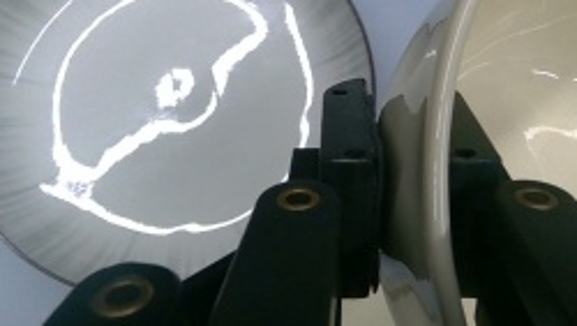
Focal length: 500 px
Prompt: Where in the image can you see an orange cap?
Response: Can't see any orange cap.

